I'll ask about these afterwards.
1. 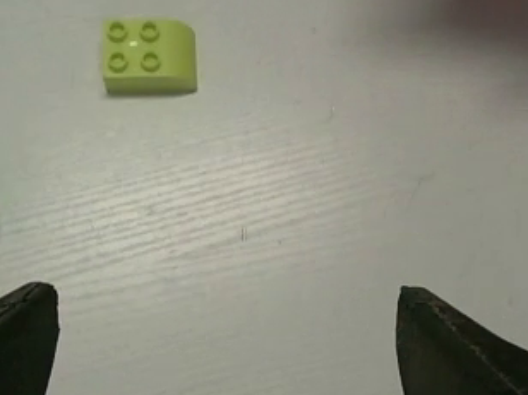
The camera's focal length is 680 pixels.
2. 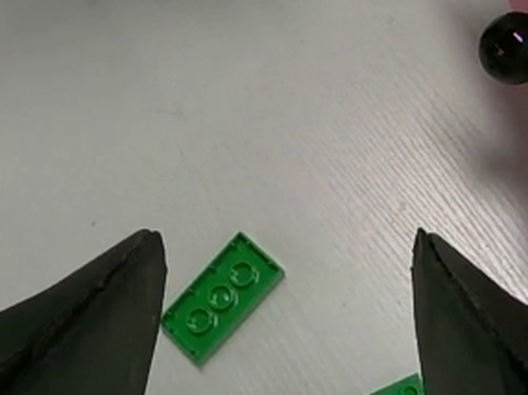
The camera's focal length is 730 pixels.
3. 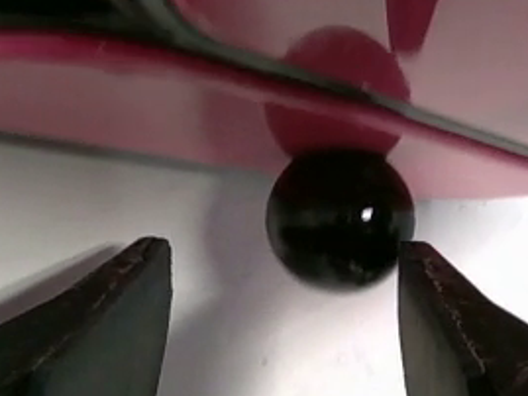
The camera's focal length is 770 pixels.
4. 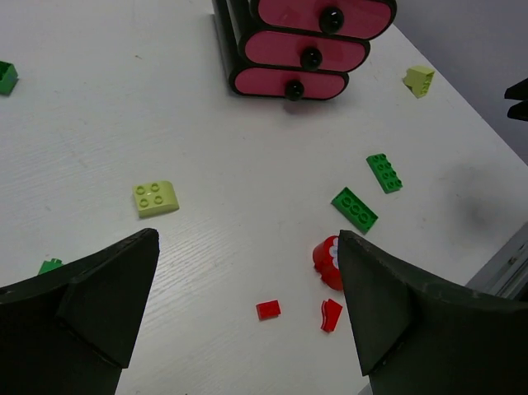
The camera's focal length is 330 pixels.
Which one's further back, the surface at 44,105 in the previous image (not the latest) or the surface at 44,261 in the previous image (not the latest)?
the surface at 44,261 in the previous image (not the latest)

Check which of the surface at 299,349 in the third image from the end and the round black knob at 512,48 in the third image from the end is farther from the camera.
the surface at 299,349 in the third image from the end

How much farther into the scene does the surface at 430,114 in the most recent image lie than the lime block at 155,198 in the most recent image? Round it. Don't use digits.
ten inches

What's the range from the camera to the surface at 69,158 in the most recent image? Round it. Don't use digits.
fifteen inches

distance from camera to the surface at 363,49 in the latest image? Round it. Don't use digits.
eighteen inches

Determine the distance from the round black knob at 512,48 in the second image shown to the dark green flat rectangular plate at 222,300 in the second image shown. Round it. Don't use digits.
eight inches

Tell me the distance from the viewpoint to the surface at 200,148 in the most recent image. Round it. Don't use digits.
seventeen inches

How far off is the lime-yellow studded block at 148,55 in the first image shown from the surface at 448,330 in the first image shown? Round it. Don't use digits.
ten inches

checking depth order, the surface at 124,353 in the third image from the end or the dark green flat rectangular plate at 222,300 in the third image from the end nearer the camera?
the surface at 124,353 in the third image from the end

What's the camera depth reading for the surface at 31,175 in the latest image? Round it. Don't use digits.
fourteen inches

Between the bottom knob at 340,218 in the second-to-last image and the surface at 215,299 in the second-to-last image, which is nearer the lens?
the bottom knob at 340,218 in the second-to-last image

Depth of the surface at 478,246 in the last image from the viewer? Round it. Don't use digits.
twenty inches

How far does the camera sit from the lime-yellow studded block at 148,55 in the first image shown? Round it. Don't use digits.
thirteen inches

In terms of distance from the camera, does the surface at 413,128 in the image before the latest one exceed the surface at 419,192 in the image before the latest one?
no

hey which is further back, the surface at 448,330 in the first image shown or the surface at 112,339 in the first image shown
the surface at 112,339 in the first image shown

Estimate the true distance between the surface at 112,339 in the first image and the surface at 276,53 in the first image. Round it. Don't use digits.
seven inches

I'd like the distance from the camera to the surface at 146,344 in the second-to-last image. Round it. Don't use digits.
five inches

